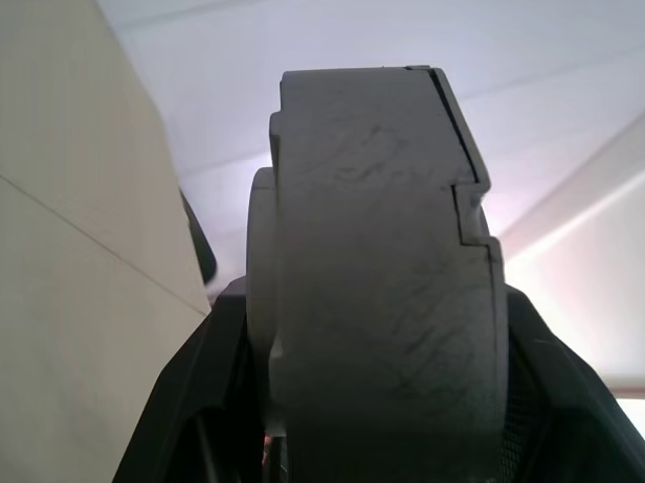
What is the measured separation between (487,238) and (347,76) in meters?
0.042

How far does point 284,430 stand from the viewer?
6.4 centimetres

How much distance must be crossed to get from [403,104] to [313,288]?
3.9 cm

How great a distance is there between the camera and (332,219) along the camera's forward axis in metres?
0.064

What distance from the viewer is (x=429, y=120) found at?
2.88 inches

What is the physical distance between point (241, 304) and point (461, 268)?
0.039 meters

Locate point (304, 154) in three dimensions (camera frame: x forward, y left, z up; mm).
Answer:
(71, 3, 15)

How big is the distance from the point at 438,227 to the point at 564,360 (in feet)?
0.093

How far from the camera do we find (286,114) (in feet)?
0.252

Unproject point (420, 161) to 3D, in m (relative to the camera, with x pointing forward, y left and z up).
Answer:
(0.068, -0.016, 0.013)

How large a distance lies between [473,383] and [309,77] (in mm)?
63

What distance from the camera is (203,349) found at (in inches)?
2.62

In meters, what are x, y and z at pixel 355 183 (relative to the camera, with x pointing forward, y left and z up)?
(0.067, -0.005, 0.009)

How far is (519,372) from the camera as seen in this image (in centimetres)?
6.1

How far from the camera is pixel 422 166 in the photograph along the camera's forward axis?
6.8 cm

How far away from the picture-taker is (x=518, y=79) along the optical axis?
0.896 m

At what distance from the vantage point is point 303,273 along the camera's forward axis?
0.198 ft

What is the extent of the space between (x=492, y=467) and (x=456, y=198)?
41 mm
